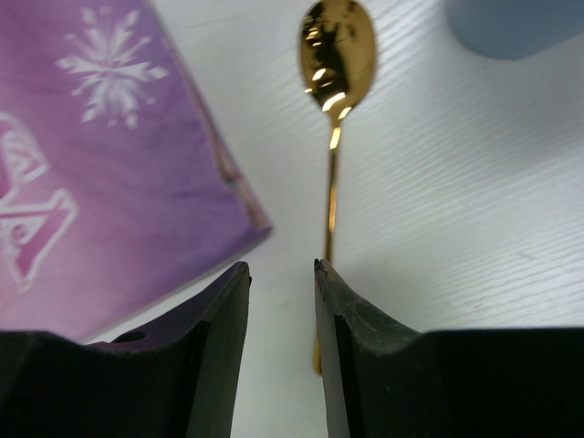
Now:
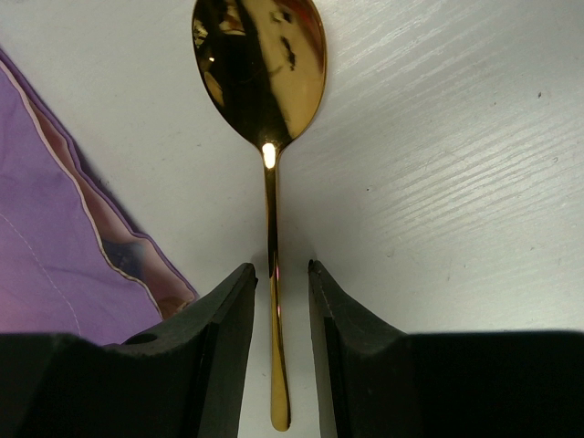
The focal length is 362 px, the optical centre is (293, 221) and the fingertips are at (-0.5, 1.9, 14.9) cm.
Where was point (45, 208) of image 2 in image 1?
[181, 147]
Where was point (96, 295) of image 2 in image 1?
[203, 211]
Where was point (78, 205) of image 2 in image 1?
[204, 142]
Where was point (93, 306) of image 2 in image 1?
[199, 222]
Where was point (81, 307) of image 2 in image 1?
[189, 224]
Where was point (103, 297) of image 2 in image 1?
[208, 212]
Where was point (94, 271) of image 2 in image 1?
[206, 191]
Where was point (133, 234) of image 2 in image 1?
[234, 173]
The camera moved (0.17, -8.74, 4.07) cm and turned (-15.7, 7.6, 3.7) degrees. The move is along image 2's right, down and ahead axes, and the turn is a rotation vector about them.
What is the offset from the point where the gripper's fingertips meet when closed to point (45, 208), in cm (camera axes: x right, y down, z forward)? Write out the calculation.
Match in image 1: (181, 147)
Lens distortion: small
Without the rotation = (181, 147) rotated by (15.7, -7.6, -3.7) degrees = (102, 37)
Shift in y = 37 - 208 = -171 px
Pixels from centre = 37 - 221 = -184 px
Depth = (focal length · move down - pixels from centre · move ahead) / shift = (362 · (-8.74) - (-184) · 4.07) / (-171) = (-3163.88 - (-748.88)) / (-171) = -2415 / (-171) = 14.1 cm
Right of the camera = (x - centre x) · depth / focal length = (45 - 293) · 14.1 / 362 = -9.7 cm
Down from the camera = (y - centre y) · depth / focal length = (208 - 221) · 14.1 / 362 = -0.5 cm
From the fingertips = (right, down, depth) - fingertips = (-9.7, -0.5, 14.1) - (-0.5, 1.9, 14.9) = (-9.2, -2.4, -0.8) cm
If I closed now, would that point be between the fingertips? no
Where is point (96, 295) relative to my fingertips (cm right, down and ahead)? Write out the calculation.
Match in image 1: (203, 211)
Lens distortion: small
Without the rotation = (203, 211) rotated by (15.7, -7.6, -3.7) degrees = (140, 114)
Shift in y = 114 - 295 = -181 px
Pixels from centre = 114 - 221 = -107 px
Depth = (focal length · move down - pixels from centre · move ahead) / shift = (362 · (-8.74) - (-107) · 4.07) / (-181) = (-3163.88 - (-435.49)) / (-181) = -2728.39 / (-181) = 15.1 cm
Right of the camera = (x - centre x) · depth / focal length = (96 - 293) · 15.1 / 362 = -8.2 cm
Down from the camera = (y - centre y) · depth / focal length = (295 - 221) · 15.1 / 362 = 3.1 cm
From the fingertips = (right, down, depth) - fingertips = (-8.2, 3.1, 15.1) - (-0.5, 1.9, 14.9) = (-7.7, 1.2, 0.2) cm
If I closed now, would that point be between the fingertips? no
